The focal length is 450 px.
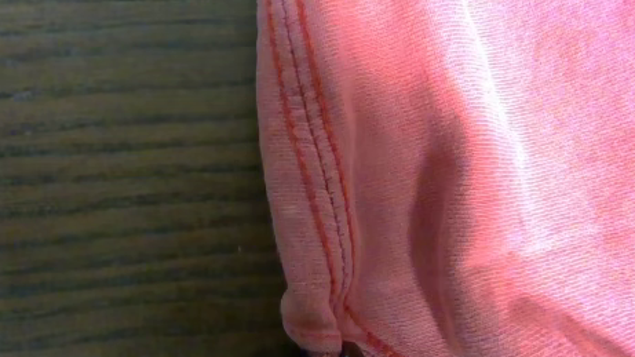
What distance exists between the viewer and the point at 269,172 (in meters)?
0.098

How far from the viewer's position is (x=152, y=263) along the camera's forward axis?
9.1 centimetres

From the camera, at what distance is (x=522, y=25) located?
0.370ft

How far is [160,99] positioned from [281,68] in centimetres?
2.7

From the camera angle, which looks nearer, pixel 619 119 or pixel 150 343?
pixel 150 343

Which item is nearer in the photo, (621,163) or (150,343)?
(150,343)

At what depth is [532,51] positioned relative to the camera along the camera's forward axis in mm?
113

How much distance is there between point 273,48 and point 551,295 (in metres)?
0.089

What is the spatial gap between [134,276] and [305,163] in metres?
0.043

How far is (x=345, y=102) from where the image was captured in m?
0.104

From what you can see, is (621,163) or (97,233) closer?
(97,233)

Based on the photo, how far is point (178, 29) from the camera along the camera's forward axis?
95 millimetres

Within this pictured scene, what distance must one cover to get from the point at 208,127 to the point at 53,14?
0.037 m

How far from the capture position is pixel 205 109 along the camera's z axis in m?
0.095

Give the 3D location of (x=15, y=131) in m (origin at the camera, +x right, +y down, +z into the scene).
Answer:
(-0.058, -0.009, 0.088)

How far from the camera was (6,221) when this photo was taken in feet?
0.283

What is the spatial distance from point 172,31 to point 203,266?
49 mm

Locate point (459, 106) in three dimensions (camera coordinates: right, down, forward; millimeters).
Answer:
(33, -17, 105)

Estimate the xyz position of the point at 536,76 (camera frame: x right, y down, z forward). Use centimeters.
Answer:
(5.5, -2.6, 11.3)

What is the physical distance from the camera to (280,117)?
0.100 metres
